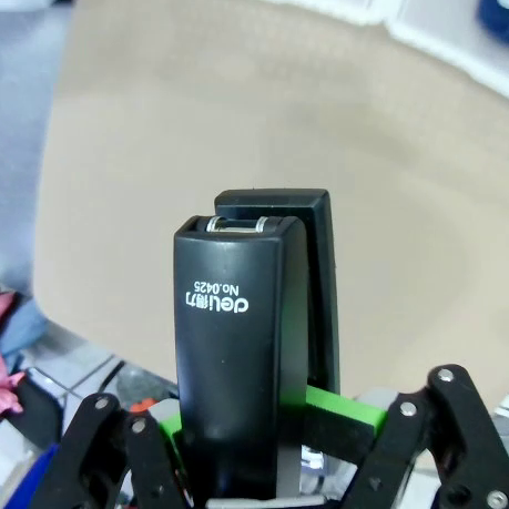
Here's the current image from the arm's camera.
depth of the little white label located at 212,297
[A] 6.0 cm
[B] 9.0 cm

[B]

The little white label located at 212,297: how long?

1.4 cm.

